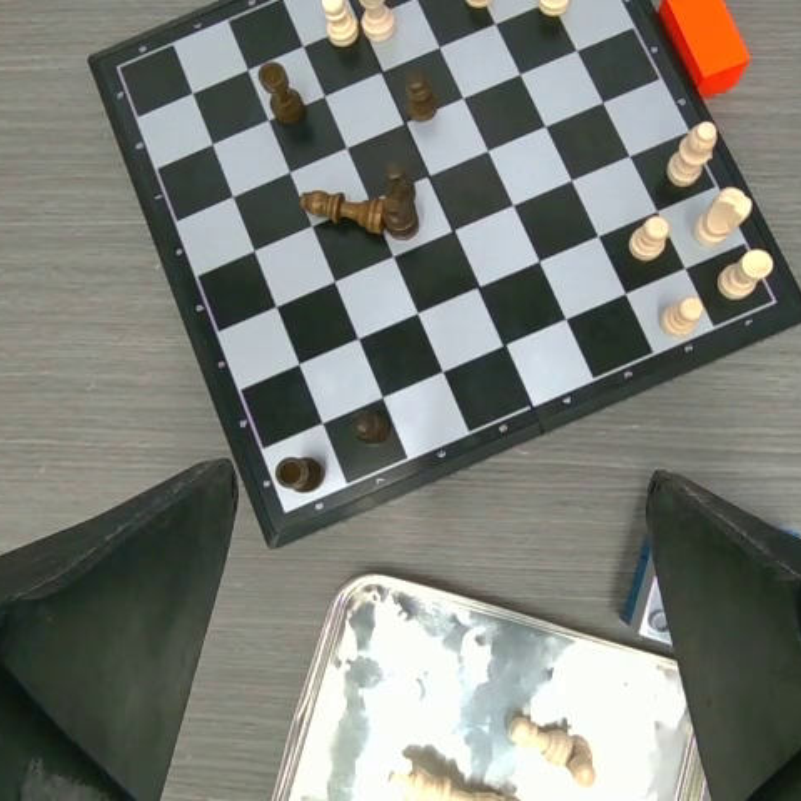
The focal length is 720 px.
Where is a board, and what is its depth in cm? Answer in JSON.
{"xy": [478, 329], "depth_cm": 35.4}
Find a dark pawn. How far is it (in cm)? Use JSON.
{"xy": [286, 100], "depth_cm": 36.2}
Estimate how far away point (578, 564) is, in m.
0.351
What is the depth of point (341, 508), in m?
0.351
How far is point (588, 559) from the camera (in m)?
0.351
